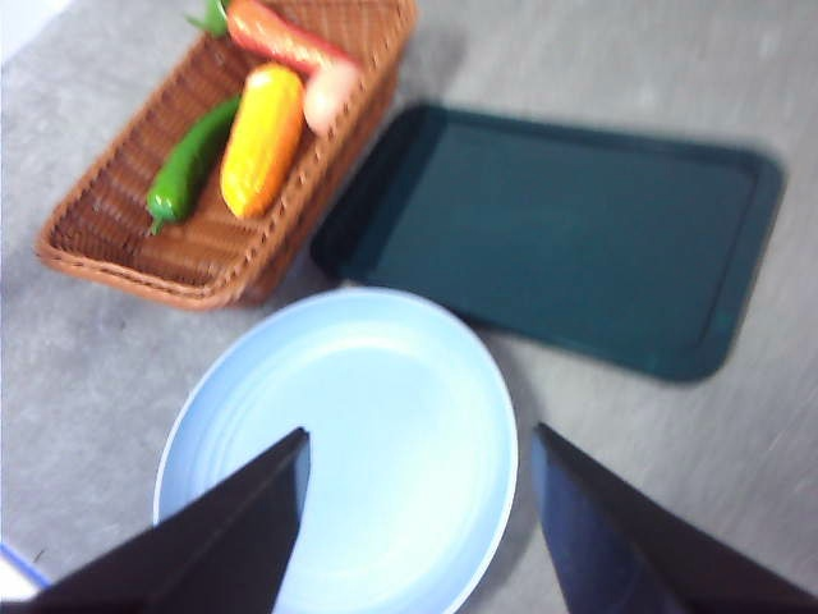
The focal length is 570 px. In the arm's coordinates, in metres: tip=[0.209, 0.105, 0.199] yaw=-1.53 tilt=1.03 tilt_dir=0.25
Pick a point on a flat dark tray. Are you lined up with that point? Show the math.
Flat dark tray: at (563, 230)
Where the gripper would land, going straight down: (547, 593)
Offset right in the picture ≈ 0.037 m
Offset up in the picture ≈ 0.200 m
Picture right, in the arm's axes = (cos(yaw), sin(yaw)) = (cos(-1.53), sin(-1.53)) = (0.041, -0.999)
Picture up, in the arm's axes = (-sin(yaw), cos(yaw)) = (0.999, 0.041)
Move = offset right × picture right + offset up × picture up = 0.037 × (0.041, -0.999) + 0.200 × (0.999, 0.041) = (0.201, -0.029) m
Target = tip + move = (0.209, 0.105) + (0.201, -0.029) = (0.410, 0.076) m
Length of the move = √(0.201² + (-0.029)²) = 0.203 m
Lined up (within 0.02 m)? 0.203 ≥ 0.02, so no
